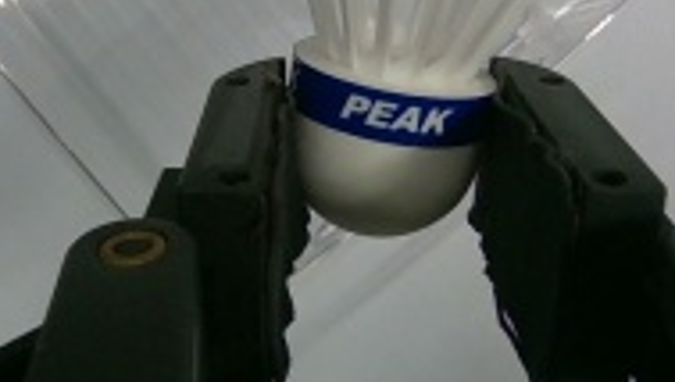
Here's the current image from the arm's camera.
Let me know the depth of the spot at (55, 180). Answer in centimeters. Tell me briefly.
In this image, the depth of the spot at (55, 180) is roughly 28.0 centimeters.
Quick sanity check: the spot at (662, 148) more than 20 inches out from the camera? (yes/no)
no
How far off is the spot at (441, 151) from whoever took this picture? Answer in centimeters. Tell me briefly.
Looking through the camera, the spot at (441, 151) is about 9.4 centimeters away.
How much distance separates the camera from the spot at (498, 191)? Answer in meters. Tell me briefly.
The spot at (498, 191) is at a depth of 0.096 meters.
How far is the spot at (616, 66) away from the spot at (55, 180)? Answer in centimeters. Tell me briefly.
distance from the spot at (616, 66) to the spot at (55, 180) is roughly 21.3 centimeters
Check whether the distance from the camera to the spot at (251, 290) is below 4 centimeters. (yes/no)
no
